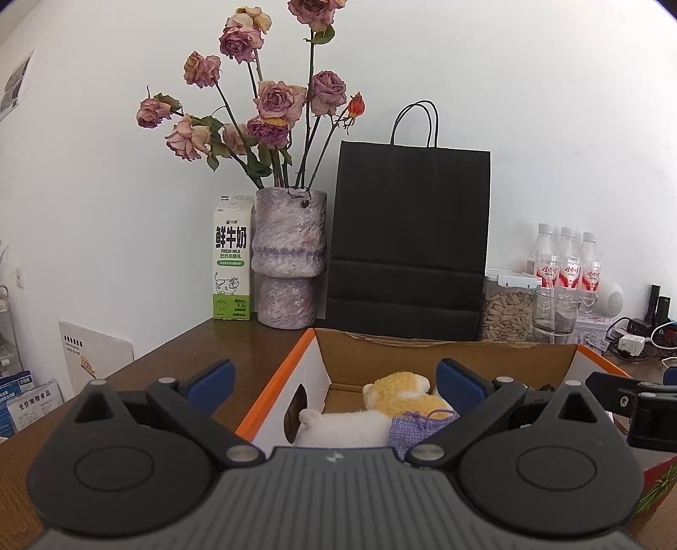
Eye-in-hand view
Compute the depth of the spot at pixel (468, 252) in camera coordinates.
approx. 475 millimetres
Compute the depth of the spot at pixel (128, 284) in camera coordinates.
approx. 728 millimetres
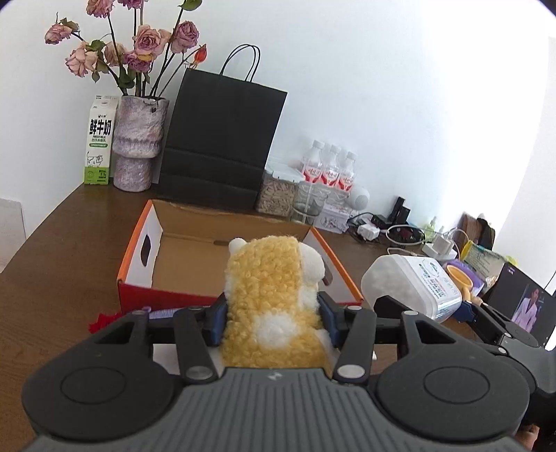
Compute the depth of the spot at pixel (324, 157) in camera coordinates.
approx. 757 millimetres
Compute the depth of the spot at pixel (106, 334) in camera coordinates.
approx. 73 millimetres
